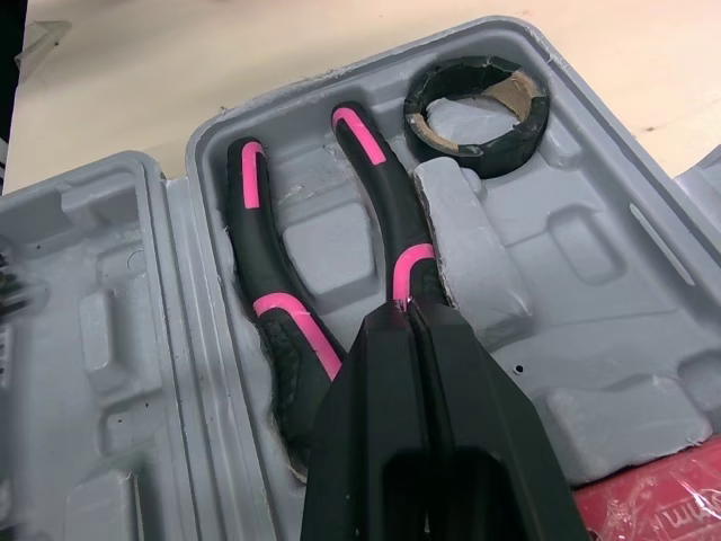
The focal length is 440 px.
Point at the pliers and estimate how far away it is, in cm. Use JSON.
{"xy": [306, 355], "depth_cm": 10.0}
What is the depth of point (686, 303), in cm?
9.5
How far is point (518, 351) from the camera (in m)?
0.099
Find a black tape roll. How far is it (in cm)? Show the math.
Pixel: (493, 78)
Edge pixels: (409, 93), (542, 133)
Apparent span = sqrt((542 - 409)^2 + (133 - 93)^2) = 139 px
Actual span ≈ 4.1 cm
Depth = focal length * actual span / apparent span = 440 * 4.1 / 139 = 13.0 cm
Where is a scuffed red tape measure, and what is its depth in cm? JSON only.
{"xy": [667, 500], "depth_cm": 7.7}
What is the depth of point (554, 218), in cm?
11.1
